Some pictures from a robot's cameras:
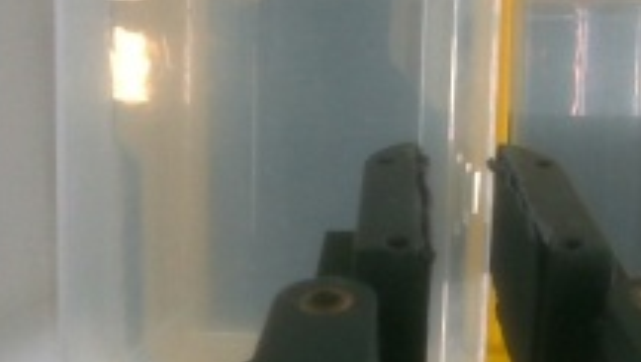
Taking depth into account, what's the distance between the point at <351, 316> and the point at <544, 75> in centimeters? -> Around 14.5 centimeters, point to point.
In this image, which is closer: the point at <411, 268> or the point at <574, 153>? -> It's the point at <411, 268>.
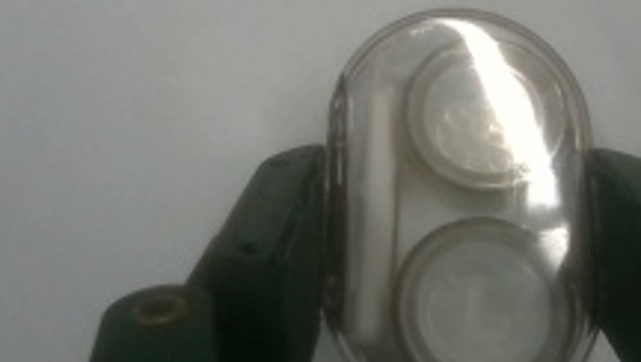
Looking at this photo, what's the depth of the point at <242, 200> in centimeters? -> About 8.2 centimeters.
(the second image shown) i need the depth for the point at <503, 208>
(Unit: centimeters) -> The camera is 8.0 centimeters from the point at <503, 208>.
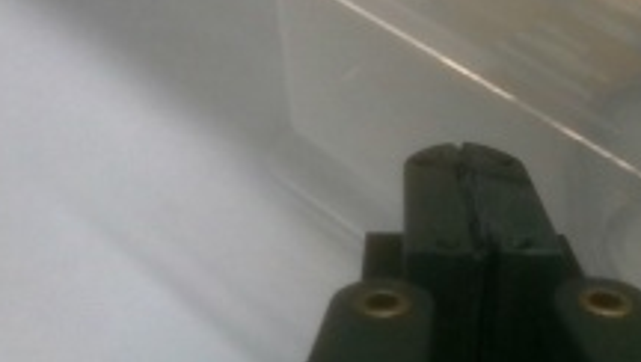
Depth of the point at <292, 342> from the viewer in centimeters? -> 15.4 centimeters, roughly.
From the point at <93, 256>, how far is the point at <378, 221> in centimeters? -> About 7.1 centimeters, straight-line.
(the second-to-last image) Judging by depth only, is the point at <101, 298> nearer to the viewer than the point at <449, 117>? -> Nope
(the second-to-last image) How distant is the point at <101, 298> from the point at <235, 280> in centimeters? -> Close to 5.9 centimeters.
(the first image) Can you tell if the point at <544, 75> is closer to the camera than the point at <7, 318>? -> Nope
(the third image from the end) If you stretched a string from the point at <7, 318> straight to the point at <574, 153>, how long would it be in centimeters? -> I'd say 15.8 centimeters.
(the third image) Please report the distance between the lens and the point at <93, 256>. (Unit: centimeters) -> Estimated at 16.7 centimeters.
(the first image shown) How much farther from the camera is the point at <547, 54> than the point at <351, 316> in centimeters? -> Depth difference is 12.0 centimeters.
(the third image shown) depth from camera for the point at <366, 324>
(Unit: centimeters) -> Roughly 6.6 centimeters from the viewpoint.
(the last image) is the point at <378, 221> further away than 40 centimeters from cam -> Nope
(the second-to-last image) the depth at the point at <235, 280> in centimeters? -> Maybe 6.8 centimeters.
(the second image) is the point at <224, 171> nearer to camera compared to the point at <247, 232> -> Nope
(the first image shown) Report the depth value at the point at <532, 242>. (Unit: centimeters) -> Depth: 7.3 centimeters.
